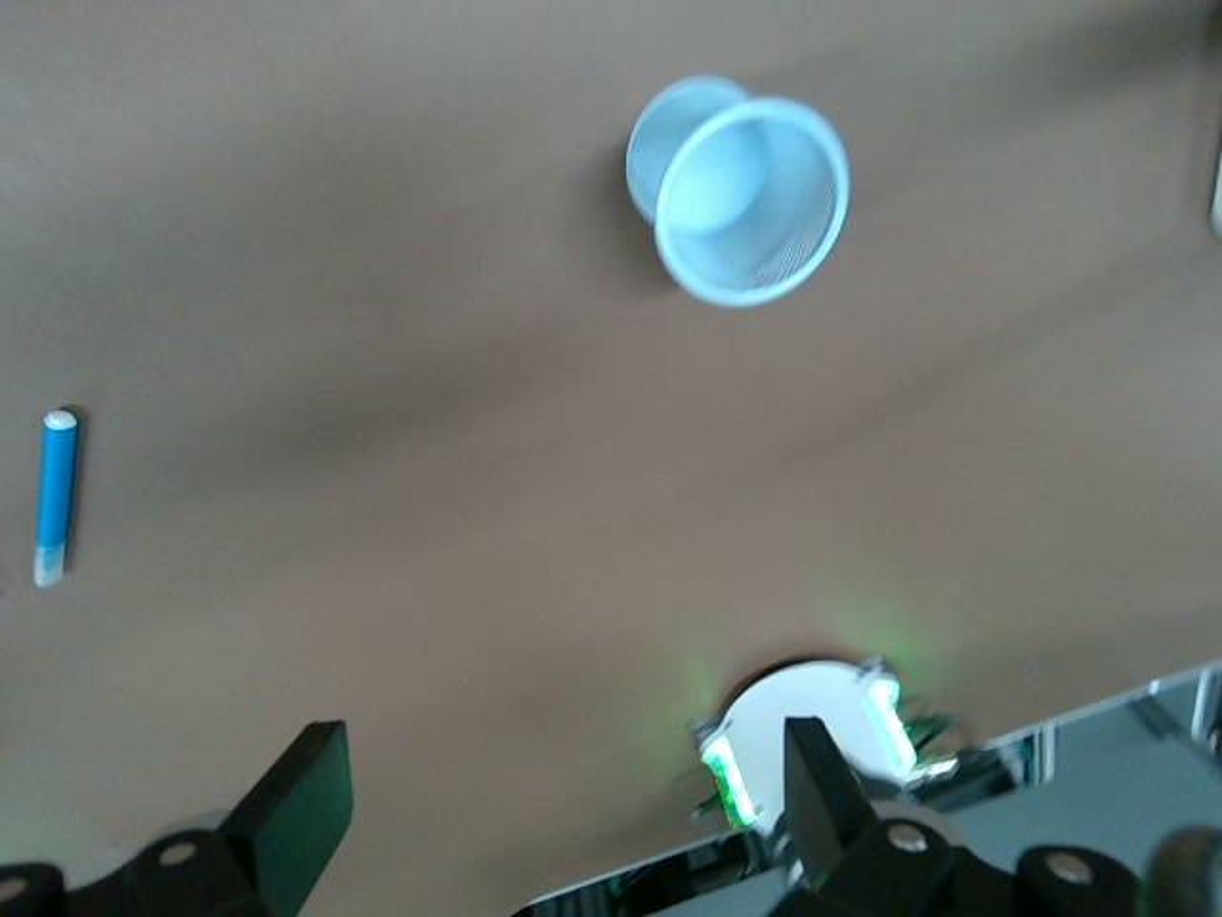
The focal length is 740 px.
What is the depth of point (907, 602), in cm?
63.9
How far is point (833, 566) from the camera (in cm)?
60.2
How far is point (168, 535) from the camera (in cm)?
49.1
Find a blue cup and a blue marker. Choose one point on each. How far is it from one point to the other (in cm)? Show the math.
Blue cup: at (736, 172), depth: about 41.0 cm
Blue marker: at (58, 425), depth: about 42.3 cm
Offset across the image: about 41.3 cm
Depth offset = 42.3 - 41.0 = 1.3 cm
Straight-line distance = sqrt(offset across the image^2 + depth offset^2) = sqrt(41.3^2 + 1.3^2) = 41.3 cm
